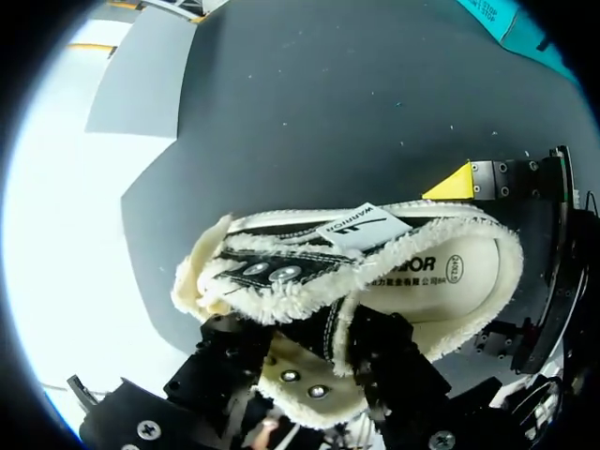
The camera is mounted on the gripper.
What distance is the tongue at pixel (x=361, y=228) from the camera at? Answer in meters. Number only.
0.093

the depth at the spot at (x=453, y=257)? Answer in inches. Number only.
3.7

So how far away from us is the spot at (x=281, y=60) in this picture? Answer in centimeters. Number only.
13.8

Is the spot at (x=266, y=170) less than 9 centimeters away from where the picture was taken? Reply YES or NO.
NO

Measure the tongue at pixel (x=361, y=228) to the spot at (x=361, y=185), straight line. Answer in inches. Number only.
2.1

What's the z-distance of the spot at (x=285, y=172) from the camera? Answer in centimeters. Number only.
15.5

